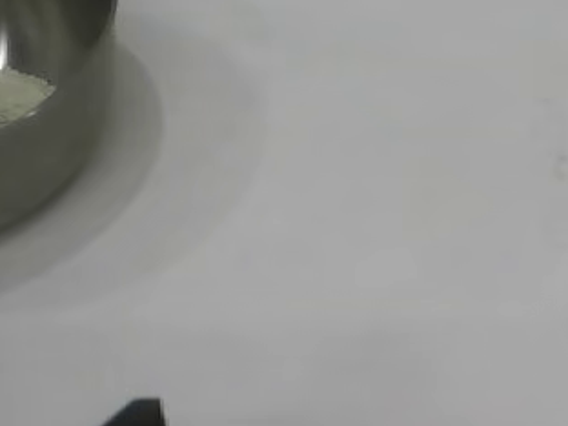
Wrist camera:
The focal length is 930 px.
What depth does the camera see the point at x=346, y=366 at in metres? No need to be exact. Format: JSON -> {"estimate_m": 0.36}
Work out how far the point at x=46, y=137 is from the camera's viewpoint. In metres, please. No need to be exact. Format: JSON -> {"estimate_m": 0.40}
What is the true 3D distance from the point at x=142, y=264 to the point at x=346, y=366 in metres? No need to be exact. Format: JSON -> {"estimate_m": 0.10}
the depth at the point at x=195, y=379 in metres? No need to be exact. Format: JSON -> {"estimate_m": 0.37}
